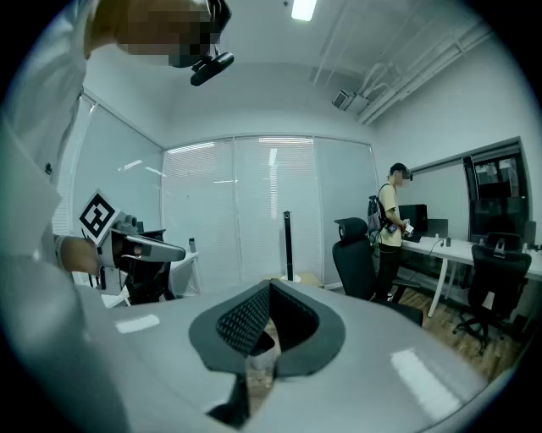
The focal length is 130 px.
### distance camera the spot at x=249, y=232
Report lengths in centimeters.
166.6 cm

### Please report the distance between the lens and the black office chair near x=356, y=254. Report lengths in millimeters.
790 mm

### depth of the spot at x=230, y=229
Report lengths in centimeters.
164.3 cm

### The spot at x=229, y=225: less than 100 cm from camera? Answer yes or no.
No

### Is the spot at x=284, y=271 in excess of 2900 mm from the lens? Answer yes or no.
No

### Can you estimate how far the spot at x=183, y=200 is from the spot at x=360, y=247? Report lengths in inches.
82.5 in

